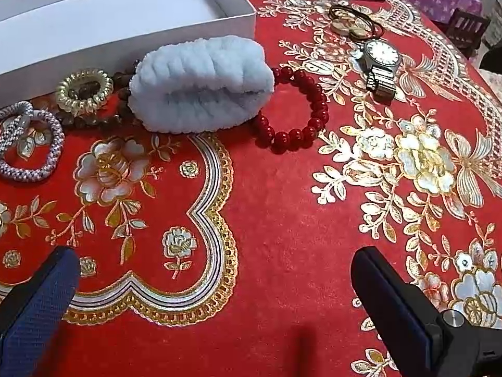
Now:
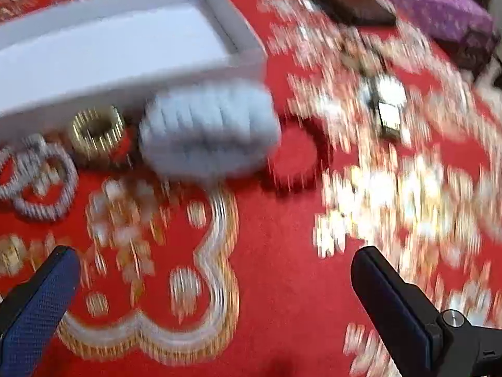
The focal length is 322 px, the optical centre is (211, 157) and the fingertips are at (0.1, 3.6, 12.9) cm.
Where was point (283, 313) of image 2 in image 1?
[284, 269]
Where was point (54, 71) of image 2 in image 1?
[41, 42]
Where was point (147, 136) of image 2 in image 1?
[137, 88]
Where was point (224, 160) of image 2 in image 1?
[216, 112]
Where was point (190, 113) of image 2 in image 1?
[182, 63]
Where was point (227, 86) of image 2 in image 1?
[219, 39]
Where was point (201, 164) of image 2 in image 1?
[193, 117]
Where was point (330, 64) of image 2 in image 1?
[321, 30]
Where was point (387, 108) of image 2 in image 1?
[380, 70]
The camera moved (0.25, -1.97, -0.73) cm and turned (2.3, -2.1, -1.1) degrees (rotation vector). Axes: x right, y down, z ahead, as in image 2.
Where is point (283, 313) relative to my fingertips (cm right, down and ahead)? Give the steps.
Same point in image 1: (284, 269)
Lens distortion: too large to triangulate
Estimated depth ≈ 14.6 cm
Right of the camera ≈ 3.6 cm
Down from the camera ≈ 7.8 cm
Offset = (right, down, depth) - fingertips = (3.6, 7.8, 14.6) - (0.1, 3.6, 12.9) = (3.5, 4.2, 1.7) cm
Between the fingers? no
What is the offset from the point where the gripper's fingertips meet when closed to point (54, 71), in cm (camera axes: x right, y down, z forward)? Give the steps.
Same point in image 1: (41, 42)
Lens distortion: too large to triangulate
Estimated depth ≈ 29.3 cm
Right of the camera ≈ -16.0 cm
Down from the camera ≈ -8.8 cm
Offset = (right, down, depth) - fingertips = (-16.0, -8.8, 29.3) - (0.1, 3.6, 12.9) = (-16.1, -12.4, 16.4) cm
Between the fingers? no
